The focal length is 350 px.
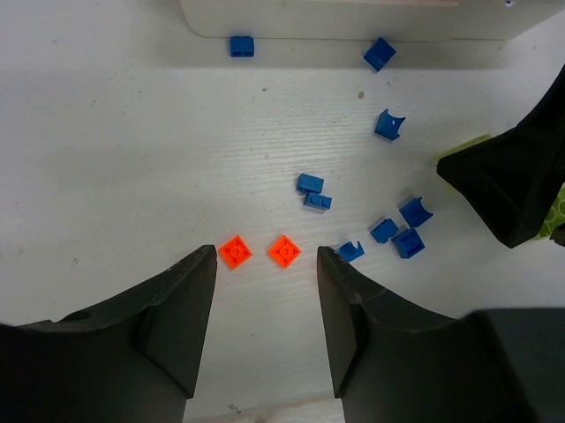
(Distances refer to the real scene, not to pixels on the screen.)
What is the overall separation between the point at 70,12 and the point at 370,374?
27.0cm

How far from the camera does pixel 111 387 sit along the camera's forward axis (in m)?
0.06

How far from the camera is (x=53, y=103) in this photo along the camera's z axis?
21.2 cm

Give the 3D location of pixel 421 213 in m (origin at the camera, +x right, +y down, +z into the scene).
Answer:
(0.097, -0.002, 0.243)

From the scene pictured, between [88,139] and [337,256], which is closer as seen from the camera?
[337,256]

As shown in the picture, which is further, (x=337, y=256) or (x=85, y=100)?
(x=85, y=100)

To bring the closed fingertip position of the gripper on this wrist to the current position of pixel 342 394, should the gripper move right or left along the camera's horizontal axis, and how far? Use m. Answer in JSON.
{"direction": "right", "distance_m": 0.022}

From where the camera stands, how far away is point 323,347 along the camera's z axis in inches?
9.02

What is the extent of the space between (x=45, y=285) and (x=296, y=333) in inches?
6.13

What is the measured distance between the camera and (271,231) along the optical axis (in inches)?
9.04

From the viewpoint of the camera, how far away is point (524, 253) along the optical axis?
0.863 ft

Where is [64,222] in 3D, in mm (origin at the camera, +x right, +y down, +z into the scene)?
(-134, 4, 208)

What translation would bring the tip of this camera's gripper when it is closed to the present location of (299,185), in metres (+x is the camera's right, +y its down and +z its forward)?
(0.016, -0.037, 0.080)

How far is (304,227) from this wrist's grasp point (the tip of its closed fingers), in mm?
87

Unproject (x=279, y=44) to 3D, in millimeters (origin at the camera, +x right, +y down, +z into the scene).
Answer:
(-4, -121, 242)

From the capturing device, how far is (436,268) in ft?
0.82

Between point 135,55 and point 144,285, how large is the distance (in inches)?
7.33

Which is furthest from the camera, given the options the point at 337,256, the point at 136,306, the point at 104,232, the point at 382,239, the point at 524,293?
the point at 524,293

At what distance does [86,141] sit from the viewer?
21.4 centimetres

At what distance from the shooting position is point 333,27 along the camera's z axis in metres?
0.23

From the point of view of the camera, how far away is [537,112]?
0.510ft

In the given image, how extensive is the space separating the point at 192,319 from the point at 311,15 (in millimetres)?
196

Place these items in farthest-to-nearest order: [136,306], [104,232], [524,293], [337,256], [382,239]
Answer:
[524,293]
[382,239]
[104,232]
[337,256]
[136,306]

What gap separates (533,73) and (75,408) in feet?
1.18

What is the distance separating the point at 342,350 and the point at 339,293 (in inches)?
0.62

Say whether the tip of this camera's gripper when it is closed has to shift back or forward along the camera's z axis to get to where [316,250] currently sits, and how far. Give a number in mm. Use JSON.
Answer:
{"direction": "forward", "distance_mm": 84}
